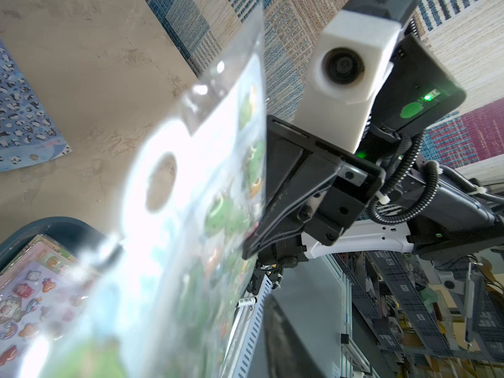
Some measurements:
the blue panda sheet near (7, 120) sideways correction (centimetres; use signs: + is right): -32
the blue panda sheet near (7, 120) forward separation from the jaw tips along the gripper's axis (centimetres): 24
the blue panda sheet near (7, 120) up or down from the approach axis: up
